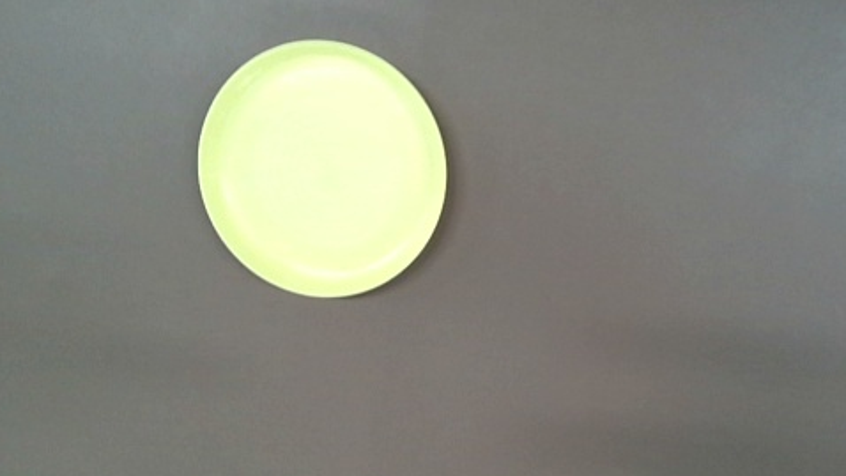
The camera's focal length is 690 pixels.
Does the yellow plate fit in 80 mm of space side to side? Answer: No.
